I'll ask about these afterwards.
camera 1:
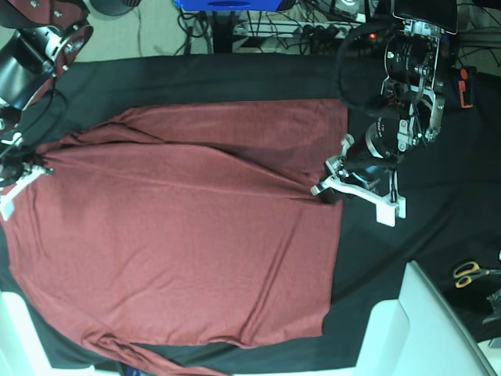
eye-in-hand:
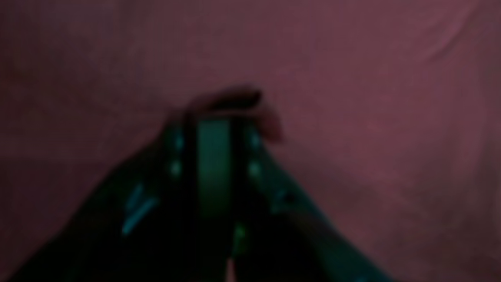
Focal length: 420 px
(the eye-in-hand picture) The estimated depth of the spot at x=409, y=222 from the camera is 385 mm.
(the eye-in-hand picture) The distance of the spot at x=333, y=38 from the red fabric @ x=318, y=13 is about 22 mm.
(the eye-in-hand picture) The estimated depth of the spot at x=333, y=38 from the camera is 323 mm.
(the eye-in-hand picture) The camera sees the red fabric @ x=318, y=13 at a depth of 314 mm.
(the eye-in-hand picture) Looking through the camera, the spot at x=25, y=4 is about 192 mm away.
